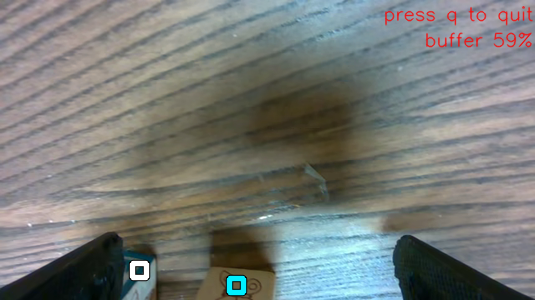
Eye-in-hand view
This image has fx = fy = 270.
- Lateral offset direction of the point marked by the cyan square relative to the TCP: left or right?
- Looks like left.
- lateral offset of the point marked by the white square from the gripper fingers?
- 5.2 centimeters left, more or less.
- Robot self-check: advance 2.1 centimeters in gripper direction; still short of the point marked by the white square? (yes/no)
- no
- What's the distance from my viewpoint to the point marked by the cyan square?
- Approximately 11.0 centimeters.
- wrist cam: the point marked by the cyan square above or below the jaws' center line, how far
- 2.6 centimeters down in the tool frame.
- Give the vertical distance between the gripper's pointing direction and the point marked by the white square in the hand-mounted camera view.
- Nudge it 2.2 centimeters down.
